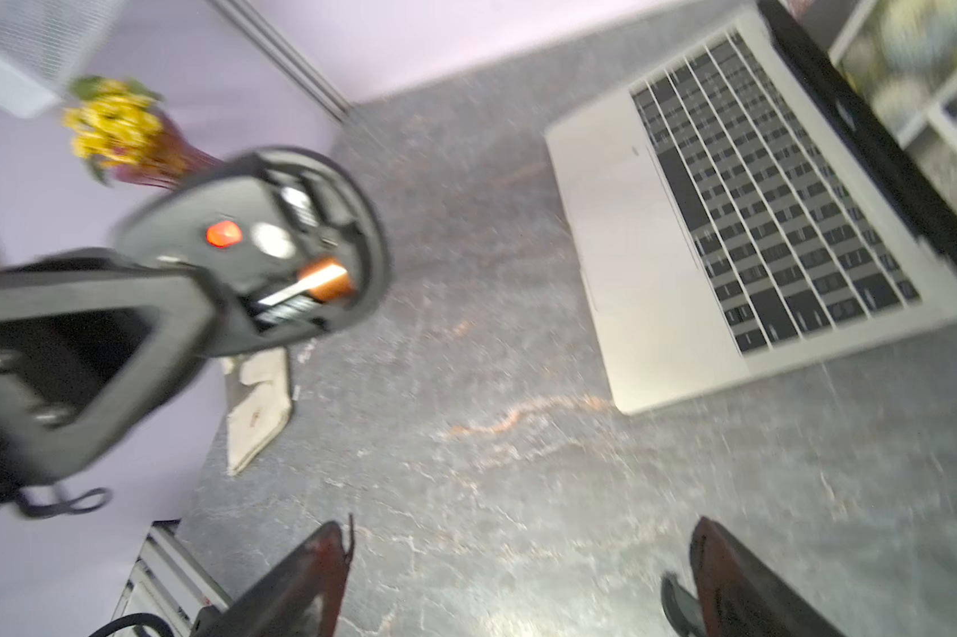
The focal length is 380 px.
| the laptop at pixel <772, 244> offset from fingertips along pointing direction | 215mm |
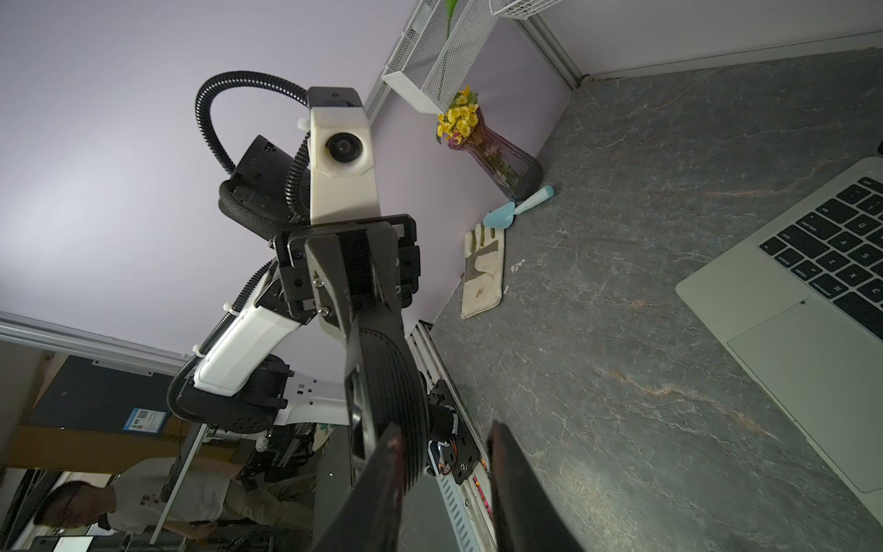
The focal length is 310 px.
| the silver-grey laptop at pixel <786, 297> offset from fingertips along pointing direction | 215mm |
